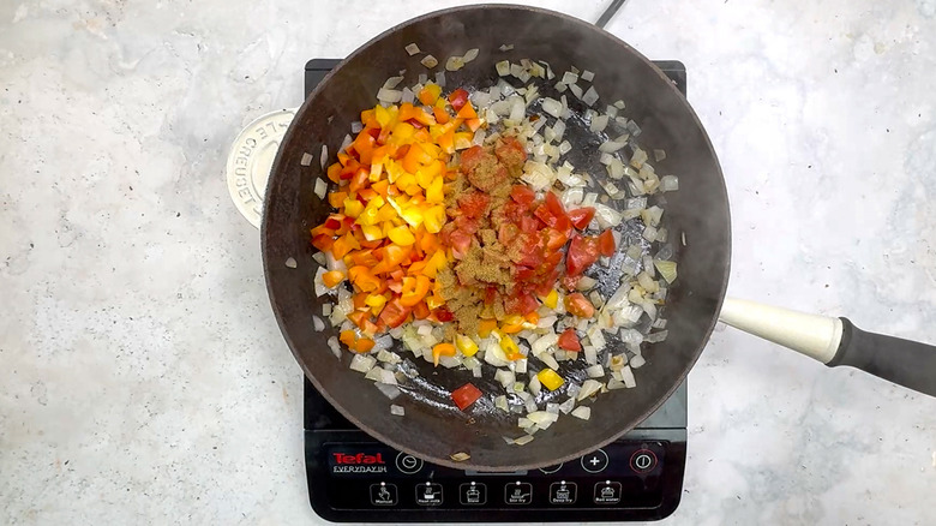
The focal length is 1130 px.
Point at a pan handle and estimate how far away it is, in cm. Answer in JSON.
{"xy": [837, 344], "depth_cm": 76.0}
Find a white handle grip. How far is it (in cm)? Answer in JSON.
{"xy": [785, 327], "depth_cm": 75.8}
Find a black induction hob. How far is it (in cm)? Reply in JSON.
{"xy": [495, 495], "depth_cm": 86.4}
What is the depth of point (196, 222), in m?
0.887
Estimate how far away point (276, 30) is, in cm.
88.7
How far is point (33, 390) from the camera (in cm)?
89.0
